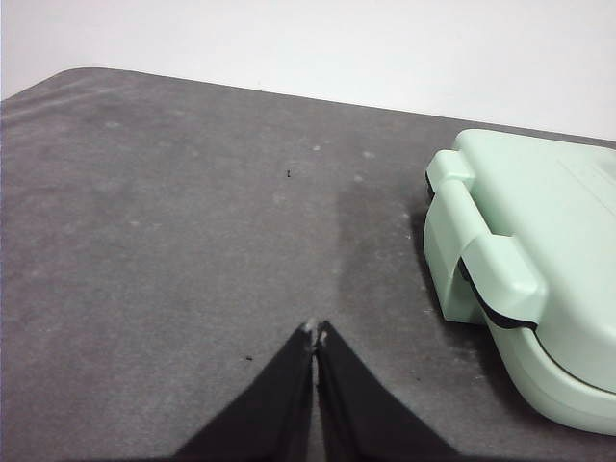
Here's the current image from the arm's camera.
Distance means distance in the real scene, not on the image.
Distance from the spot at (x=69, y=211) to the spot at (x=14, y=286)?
0.087 m
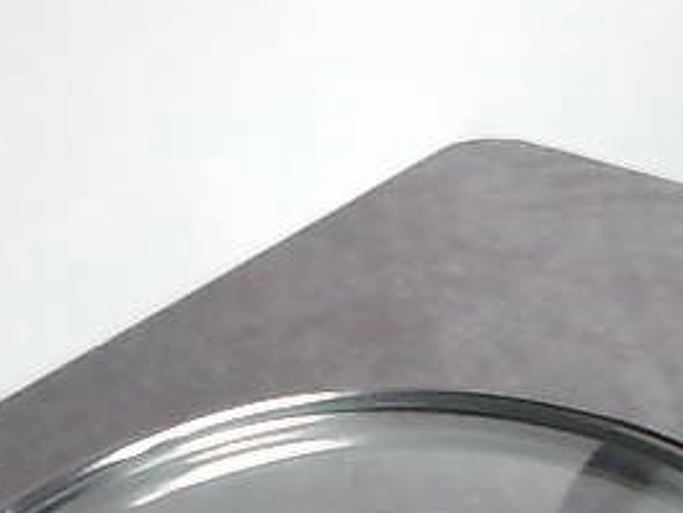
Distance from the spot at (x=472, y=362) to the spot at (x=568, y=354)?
0.054 m
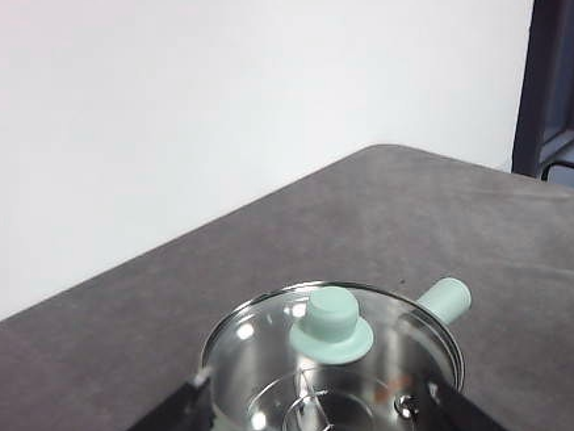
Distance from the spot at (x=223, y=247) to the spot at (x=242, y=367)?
0.409 m
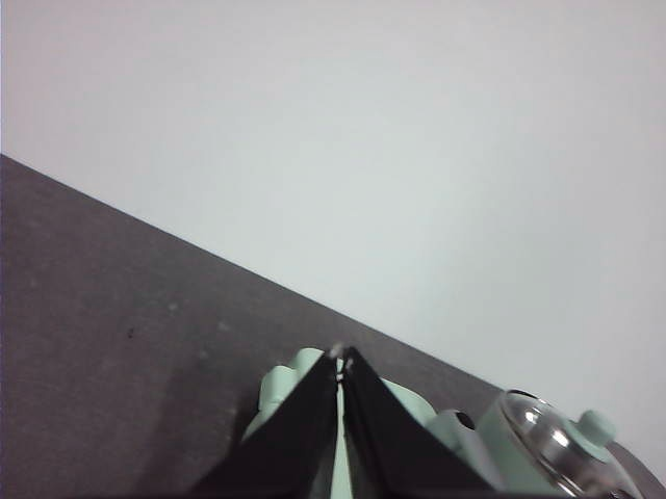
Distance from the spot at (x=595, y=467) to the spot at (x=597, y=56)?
0.596 m
